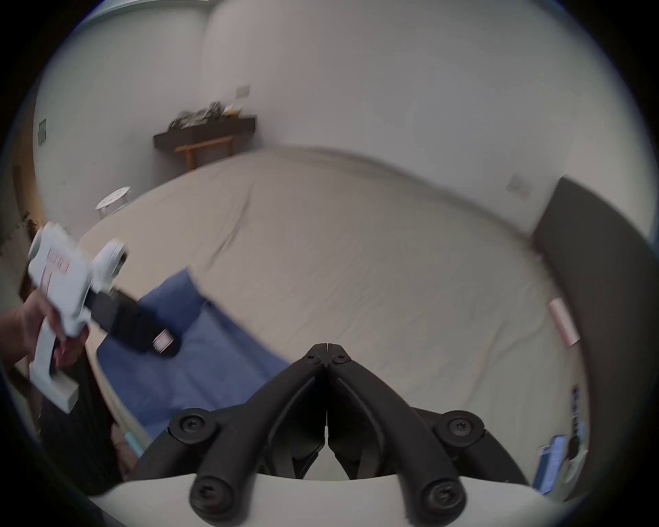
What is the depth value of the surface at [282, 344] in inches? 10.8
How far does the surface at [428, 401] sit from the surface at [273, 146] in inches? 69.9
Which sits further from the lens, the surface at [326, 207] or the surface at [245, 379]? surface at [326, 207]
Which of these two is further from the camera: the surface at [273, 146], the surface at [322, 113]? surface at [273, 146]
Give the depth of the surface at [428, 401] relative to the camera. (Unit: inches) 8.8
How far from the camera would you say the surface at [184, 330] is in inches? 10.0
